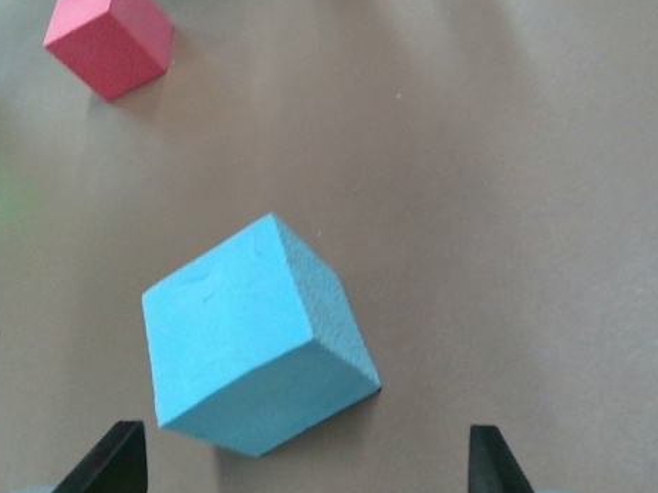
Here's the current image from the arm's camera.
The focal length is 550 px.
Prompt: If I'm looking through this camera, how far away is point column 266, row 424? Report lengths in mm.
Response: 210 millimetres

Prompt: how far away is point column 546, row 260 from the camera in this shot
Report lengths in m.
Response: 0.217 metres

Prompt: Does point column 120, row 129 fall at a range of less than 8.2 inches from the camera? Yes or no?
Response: no

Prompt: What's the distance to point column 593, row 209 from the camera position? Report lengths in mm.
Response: 218 millimetres

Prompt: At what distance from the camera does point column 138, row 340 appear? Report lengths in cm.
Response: 29.3 centimetres

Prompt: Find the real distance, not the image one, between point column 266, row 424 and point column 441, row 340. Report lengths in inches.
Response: 3.0 inches

